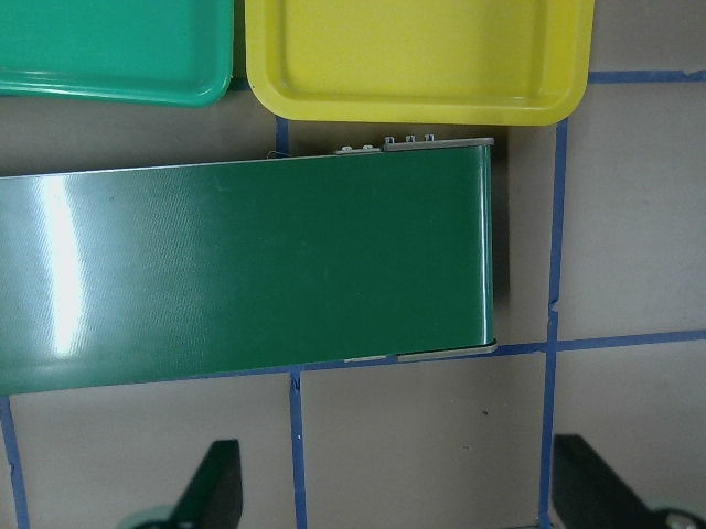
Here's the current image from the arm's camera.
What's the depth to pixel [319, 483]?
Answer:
Close to 18.7 inches.
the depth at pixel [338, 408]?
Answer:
I'd say 18.2 inches.
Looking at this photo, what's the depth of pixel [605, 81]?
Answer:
Depth: 17.1 inches.
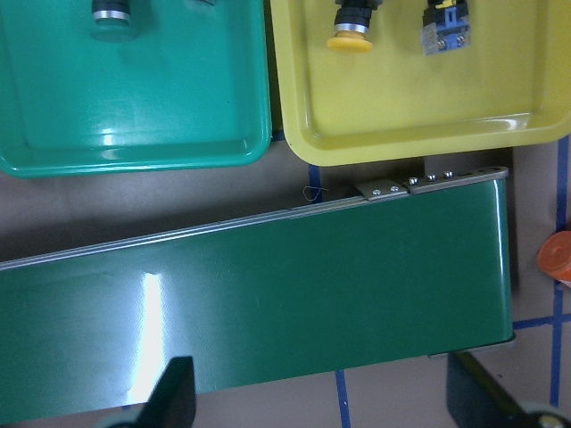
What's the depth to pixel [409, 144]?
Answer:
Close to 14.3 inches.
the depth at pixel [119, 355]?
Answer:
I'd say 14.6 inches.
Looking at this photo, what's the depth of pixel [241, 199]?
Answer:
Depth: 15.9 inches.
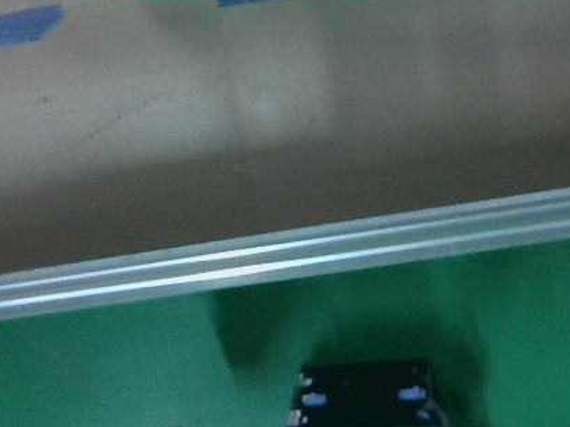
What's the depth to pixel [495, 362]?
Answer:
Close to 7.4 inches.
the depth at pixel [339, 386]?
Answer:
I'd say 7.2 inches.
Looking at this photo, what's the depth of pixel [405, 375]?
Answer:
Depth: 7.2 inches.
